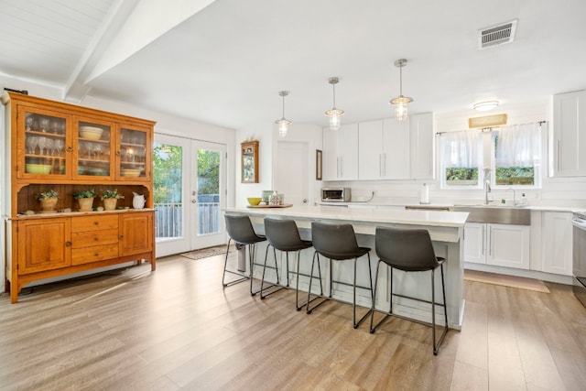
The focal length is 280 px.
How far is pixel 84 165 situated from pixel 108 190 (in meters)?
0.60

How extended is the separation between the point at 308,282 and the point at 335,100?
8.24 ft

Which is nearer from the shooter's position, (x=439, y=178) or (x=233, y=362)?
(x=233, y=362)

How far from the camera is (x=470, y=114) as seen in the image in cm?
454

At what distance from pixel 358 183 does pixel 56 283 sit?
4.89 m

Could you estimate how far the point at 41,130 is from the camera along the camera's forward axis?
10.3 feet

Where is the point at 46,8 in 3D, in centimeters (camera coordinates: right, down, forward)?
(-204, -154, 235)

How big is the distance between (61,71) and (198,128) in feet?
7.22

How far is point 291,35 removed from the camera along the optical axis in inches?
91.7

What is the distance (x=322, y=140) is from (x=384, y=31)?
3.47 meters

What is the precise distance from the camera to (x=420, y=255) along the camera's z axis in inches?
80.9

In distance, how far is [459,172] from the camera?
4699mm

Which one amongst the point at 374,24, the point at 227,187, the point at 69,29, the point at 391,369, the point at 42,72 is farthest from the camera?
the point at 227,187

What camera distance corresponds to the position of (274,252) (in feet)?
11.2

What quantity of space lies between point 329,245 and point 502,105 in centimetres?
376

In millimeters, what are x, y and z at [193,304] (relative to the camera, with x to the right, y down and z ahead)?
(-1000, 1097, 2867)

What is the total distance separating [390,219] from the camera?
2385 mm

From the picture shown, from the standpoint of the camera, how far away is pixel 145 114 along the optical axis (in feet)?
14.6

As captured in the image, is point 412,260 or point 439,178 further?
point 439,178

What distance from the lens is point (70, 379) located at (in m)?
1.76

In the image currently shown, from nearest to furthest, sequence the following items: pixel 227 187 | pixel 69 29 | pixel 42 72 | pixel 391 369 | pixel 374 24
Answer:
1. pixel 391 369
2. pixel 374 24
3. pixel 69 29
4. pixel 42 72
5. pixel 227 187

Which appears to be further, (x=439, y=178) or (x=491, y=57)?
(x=439, y=178)

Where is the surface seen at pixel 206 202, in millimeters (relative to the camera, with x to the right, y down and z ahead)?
(-1668, 141, 5488)
